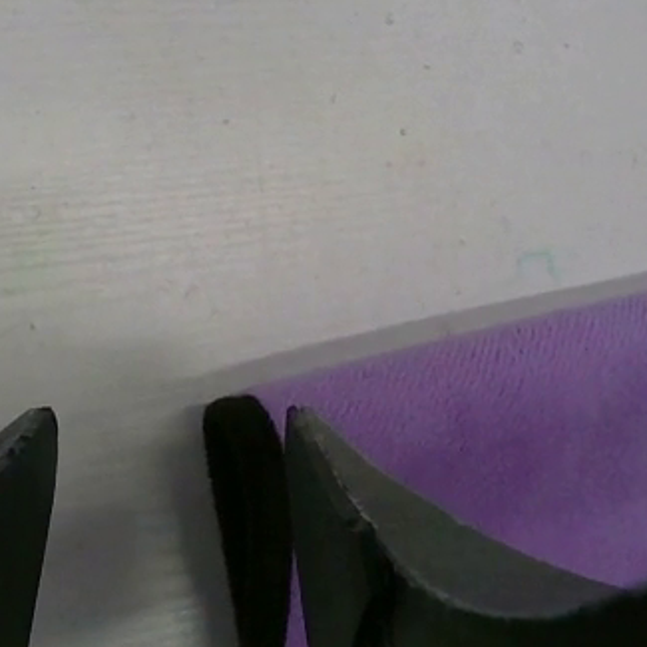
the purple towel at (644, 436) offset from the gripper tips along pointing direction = 31 mm.
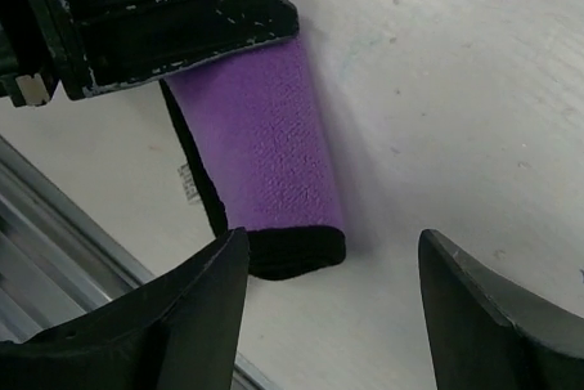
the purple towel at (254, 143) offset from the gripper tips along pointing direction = 52 mm.
